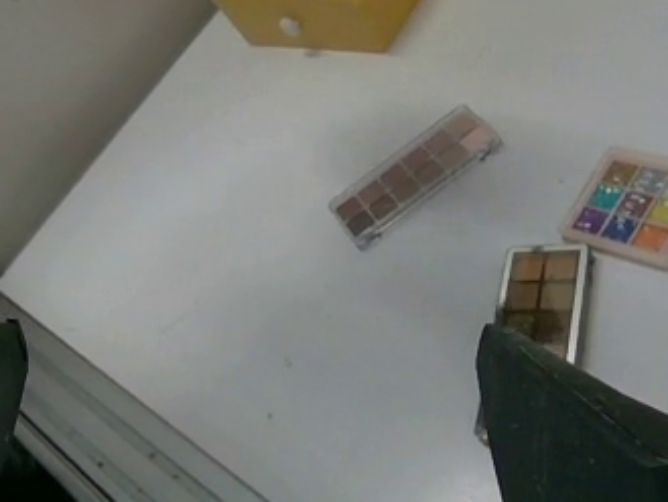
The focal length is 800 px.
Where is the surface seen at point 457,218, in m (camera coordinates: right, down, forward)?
(0.085, -0.023, 0.564)

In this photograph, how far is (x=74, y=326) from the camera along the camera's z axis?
0.702m

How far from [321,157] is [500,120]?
152mm

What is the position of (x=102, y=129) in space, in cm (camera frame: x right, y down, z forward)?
(-26.5, -13.9, 89.4)

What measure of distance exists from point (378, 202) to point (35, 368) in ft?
1.134

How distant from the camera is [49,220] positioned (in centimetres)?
82.0

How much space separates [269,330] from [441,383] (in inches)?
5.79

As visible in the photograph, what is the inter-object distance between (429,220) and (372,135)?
113 millimetres

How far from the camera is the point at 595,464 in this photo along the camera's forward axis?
0.318 ft

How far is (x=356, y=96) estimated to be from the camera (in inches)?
27.27

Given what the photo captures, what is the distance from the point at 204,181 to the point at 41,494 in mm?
302

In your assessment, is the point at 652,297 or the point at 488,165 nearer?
the point at 652,297

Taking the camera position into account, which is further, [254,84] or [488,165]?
[254,84]

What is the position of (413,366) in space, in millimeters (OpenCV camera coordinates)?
(49, 73, 513)

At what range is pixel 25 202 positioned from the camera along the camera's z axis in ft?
2.799

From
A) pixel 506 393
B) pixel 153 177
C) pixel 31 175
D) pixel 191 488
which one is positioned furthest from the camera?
pixel 31 175

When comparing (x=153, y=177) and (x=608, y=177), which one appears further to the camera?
(x=153, y=177)

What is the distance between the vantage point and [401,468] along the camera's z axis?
47.8 centimetres

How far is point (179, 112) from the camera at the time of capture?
32.08 inches

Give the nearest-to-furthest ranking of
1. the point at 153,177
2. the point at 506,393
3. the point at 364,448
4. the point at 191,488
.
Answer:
1. the point at 506,393
2. the point at 364,448
3. the point at 191,488
4. the point at 153,177

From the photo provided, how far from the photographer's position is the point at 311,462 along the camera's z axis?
20.08 inches

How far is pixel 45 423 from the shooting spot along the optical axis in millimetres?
653

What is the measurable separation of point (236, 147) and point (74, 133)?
0.244m
